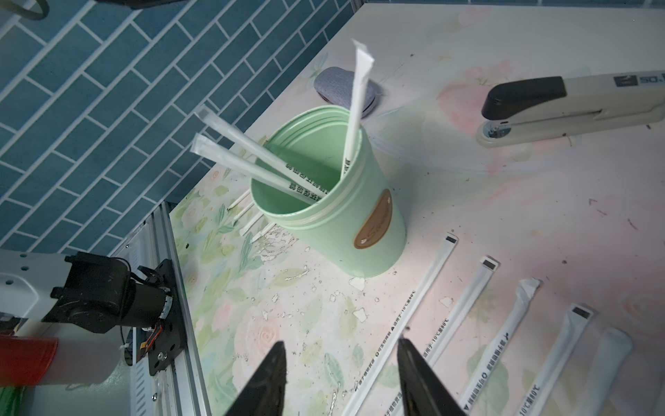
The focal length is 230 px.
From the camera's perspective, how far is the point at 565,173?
0.24 m

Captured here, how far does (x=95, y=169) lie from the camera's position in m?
0.51

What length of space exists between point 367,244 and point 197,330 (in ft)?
1.08

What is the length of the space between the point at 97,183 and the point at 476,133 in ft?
2.47

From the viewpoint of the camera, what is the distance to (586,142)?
0.25 metres

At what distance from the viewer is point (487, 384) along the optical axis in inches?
7.90

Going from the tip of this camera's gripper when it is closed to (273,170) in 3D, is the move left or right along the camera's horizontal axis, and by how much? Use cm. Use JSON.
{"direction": "left", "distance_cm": 6.1}

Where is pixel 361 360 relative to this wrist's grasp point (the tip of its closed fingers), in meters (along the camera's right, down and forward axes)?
(0.027, 0.094, 0.156)

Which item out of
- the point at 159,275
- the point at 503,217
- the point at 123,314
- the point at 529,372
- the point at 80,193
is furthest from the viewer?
the point at 80,193

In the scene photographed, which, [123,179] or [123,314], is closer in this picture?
[123,314]

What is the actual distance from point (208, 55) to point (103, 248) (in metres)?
0.53

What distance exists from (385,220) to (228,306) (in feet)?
0.95

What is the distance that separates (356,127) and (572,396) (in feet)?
0.82

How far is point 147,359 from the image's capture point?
39.5 centimetres

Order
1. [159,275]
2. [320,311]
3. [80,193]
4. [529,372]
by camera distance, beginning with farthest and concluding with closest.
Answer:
[80,193] → [159,275] → [320,311] → [529,372]

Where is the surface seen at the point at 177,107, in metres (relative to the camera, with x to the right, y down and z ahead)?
(-0.364, -0.232, 0.538)

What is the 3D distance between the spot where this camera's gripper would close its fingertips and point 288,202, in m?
0.17

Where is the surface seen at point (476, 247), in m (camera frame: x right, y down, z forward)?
(0.150, 0.031, 0.249)

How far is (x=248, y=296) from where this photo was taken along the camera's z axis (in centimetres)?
35.9

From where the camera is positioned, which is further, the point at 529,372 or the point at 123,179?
the point at 123,179

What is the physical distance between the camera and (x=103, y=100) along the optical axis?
18.20 inches

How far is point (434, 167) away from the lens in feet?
1.02

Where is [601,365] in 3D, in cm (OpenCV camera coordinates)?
(20.2, 10.6, 17.7)

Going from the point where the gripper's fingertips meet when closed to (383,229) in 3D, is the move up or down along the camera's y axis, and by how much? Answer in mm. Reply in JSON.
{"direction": "up", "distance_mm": 39}

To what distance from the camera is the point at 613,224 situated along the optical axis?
0.21 meters

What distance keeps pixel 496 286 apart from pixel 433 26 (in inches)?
17.78

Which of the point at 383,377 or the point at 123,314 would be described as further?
the point at 123,314
